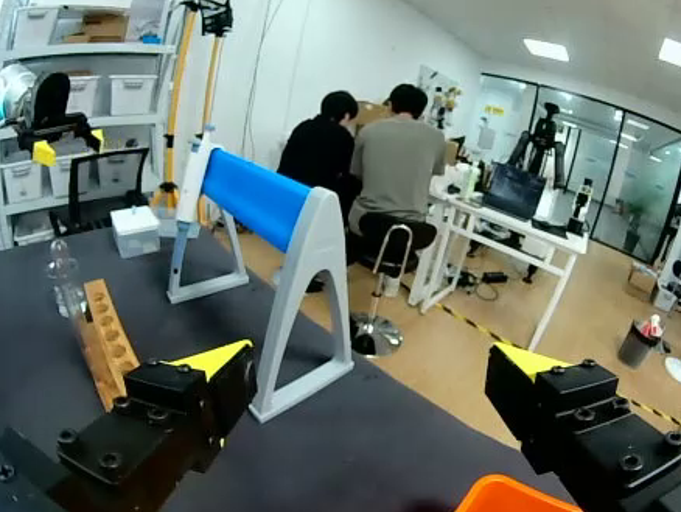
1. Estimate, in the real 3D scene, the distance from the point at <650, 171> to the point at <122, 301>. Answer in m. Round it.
5.98 meters.
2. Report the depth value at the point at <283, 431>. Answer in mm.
347 millimeters.
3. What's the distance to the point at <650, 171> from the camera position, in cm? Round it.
323 centimeters.
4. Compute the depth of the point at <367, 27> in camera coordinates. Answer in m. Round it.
2.90 meters.
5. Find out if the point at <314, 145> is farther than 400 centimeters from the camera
No.
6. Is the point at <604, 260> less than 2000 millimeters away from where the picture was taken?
No.
